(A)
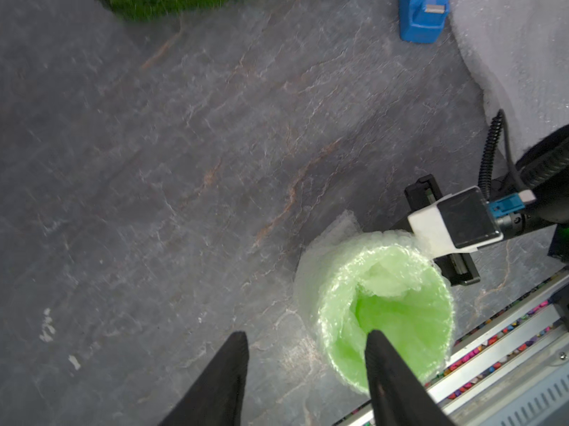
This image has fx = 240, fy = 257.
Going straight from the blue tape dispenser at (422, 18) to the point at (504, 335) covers 41 cm.
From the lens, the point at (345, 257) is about 14 cm away.
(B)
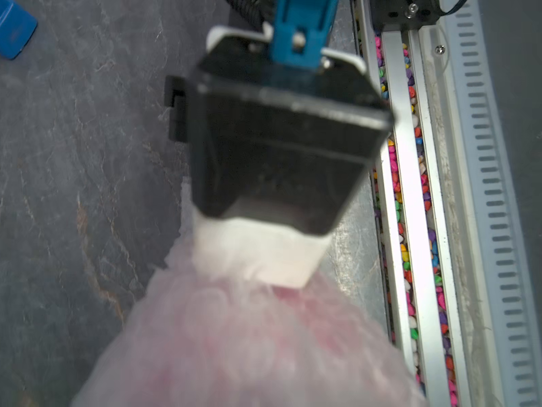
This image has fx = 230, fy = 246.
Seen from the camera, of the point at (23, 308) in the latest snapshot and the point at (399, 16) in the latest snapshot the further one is the point at (399, 16) in the latest snapshot.
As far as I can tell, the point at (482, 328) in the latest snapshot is 24 cm from the camera.
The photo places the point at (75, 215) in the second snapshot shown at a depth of 22 cm.
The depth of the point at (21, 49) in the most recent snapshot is 23 cm.
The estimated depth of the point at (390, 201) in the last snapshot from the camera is 24 cm.
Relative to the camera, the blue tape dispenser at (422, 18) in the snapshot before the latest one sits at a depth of 30 cm.
